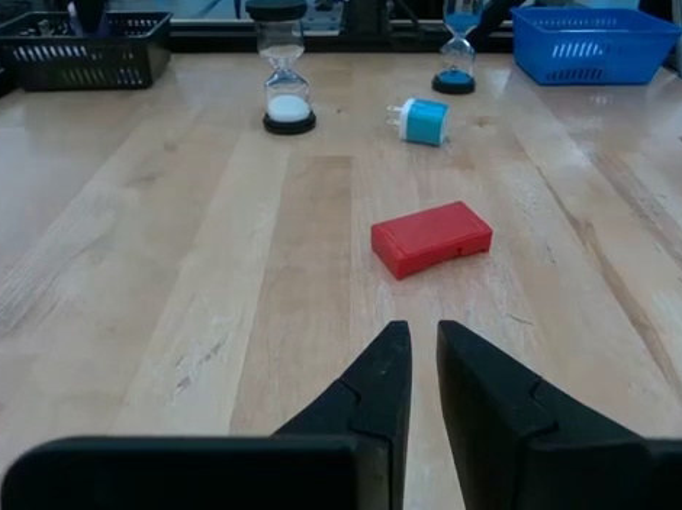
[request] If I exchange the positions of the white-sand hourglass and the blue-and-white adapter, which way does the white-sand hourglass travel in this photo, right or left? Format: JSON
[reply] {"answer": "right"}
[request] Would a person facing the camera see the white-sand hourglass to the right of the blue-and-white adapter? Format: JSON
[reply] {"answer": "yes"}
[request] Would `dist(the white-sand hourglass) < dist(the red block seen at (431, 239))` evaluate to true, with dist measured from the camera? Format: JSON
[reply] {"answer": "no"}
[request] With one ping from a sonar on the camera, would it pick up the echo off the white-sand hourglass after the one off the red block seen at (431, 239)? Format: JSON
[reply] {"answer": "yes"}
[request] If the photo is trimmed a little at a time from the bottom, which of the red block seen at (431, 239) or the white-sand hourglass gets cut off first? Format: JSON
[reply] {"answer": "the red block"}
